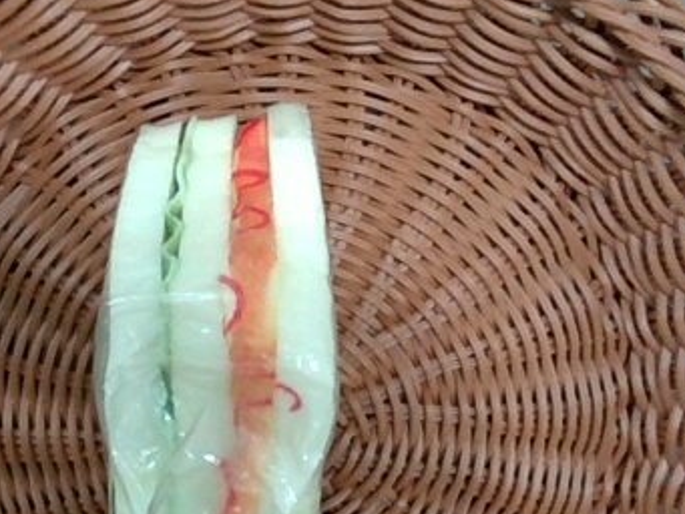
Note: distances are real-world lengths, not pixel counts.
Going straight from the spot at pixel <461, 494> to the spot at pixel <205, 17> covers 16 centimeters.
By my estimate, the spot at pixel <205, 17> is 21 centimeters from the camera.
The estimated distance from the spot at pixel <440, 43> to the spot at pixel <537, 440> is 12 centimeters.
